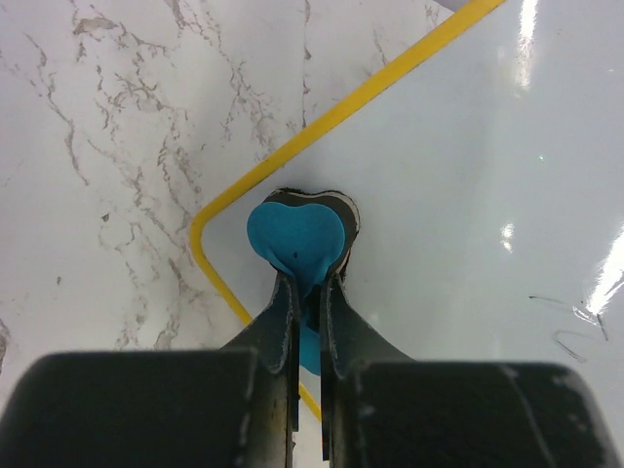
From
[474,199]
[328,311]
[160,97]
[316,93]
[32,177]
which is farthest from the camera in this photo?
[316,93]

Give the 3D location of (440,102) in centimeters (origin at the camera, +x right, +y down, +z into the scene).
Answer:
(4.2, -4.5, 13.0)

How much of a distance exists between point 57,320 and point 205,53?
15.3 cm

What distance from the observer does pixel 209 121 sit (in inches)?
8.08

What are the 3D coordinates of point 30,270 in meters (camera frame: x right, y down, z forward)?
(-0.121, 0.015, 0.159)

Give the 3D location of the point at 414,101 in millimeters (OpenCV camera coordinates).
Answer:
(34, -46, 132)

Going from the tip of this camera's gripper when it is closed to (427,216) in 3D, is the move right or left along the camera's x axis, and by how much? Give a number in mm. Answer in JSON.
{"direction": "right", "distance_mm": 41}

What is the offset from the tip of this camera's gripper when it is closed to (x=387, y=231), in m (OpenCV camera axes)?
(0.028, -0.020, -0.006)

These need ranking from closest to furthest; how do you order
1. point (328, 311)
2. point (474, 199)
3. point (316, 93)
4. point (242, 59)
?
point (328, 311) < point (474, 199) < point (242, 59) < point (316, 93)

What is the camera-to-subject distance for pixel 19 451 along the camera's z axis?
3.0 centimetres

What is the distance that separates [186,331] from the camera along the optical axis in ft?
0.613

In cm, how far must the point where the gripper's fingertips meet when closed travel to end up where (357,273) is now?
1.8

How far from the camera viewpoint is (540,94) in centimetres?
12.3

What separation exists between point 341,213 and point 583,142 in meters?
0.081

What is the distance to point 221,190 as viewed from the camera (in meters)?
0.204

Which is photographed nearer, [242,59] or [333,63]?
[242,59]

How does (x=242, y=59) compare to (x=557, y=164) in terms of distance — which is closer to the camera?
(x=557, y=164)

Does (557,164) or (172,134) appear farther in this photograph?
(172,134)

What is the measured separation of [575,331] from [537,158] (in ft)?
0.208

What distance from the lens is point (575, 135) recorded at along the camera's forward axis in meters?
0.121

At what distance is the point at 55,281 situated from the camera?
162 mm

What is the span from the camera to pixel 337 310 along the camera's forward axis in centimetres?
10.9

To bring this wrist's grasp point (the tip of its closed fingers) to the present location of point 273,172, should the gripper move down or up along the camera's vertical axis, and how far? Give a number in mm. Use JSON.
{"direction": "up", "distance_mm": 43}

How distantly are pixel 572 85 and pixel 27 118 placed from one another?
21.2 centimetres

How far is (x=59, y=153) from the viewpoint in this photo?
16.9 cm

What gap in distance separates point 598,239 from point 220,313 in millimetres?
164
